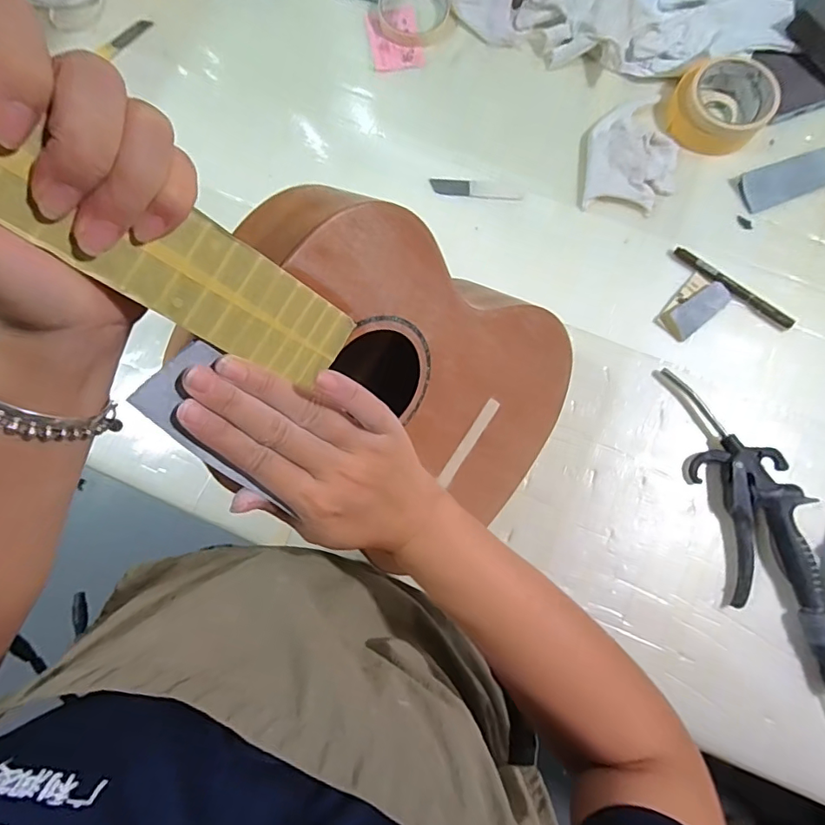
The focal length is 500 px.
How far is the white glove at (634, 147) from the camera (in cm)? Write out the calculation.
Opposite edges: (646, 98), (646, 213)
Real size across the view ≈ 12.5 cm
Apparent size = 213 - 98 = 115 px
Distance from the camera = focal length * real size / apparent size = 500 * 12.5 / 115 = 54.3 cm
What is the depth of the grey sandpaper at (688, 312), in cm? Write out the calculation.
Opposite edges: (720, 282), (672, 337)
Real size across the view ≈ 7.5 cm
Apparent size = sqrt((720 - 672)^2 + (337 - 282)^2) = 73 px
Distance from the camera = focal length * real size / apparent size = 500 * 7.5 / 73 = 51.4 cm
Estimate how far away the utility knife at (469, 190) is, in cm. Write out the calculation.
Opposite edges: (430, 186), (521, 193)
Real size across the view ≈ 10.0 cm
Apparent size = sqrt((521 - 430)^2 + (193 - 186)^2) = 91 px
Distance from the camera = focal length * real size / apparent size = 500 * 10.0 / 91 = 54.9 cm
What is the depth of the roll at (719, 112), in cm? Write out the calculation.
Opposite edges: (660, 106), (779, 106)
Real size across the view ≈ 12.6 cm
Apparent size = 779 - 660 = 119 px
Distance from the camera = focal length * real size / apparent size = 500 * 12.6 / 119 = 52.9 cm
